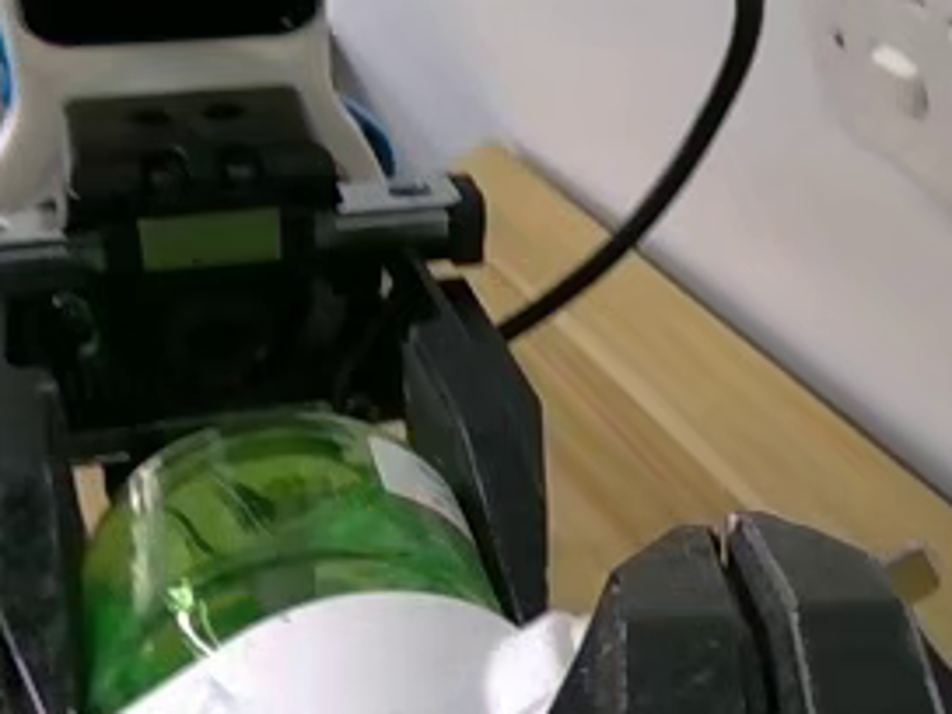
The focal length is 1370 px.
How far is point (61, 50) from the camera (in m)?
0.18
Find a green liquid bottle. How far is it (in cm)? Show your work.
Pixel: (204, 547)
Edges: (84, 595), (446, 488)
Apparent size = √((446 - 84)² + (595 - 488)²) = 377 px
Actual size ≈ 4.2 cm
Depth = focal length · actual size / apparent size = 1370 · 4.2 / 377 = 15.3 cm
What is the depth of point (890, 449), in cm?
54.9
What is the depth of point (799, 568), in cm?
8.3
